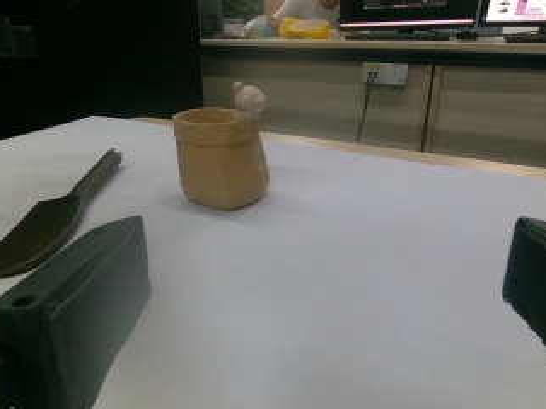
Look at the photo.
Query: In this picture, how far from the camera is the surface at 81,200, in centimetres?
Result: The distance from the camera to the surface at 81,200 is 34.3 centimetres.
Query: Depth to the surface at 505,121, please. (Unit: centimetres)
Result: The camera sees the surface at 505,121 at a depth of 130.4 centimetres.
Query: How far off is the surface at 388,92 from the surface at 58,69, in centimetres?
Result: The real-world distance between the surface at 58,69 and the surface at 388,92 is approximately 112.1 centimetres.
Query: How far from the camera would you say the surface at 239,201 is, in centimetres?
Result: Seen from the camera, the surface at 239,201 lies at a depth of 33.5 centimetres.
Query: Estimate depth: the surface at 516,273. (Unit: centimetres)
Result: Relative to the camera, the surface at 516,273 sits at a depth of 8.4 centimetres.
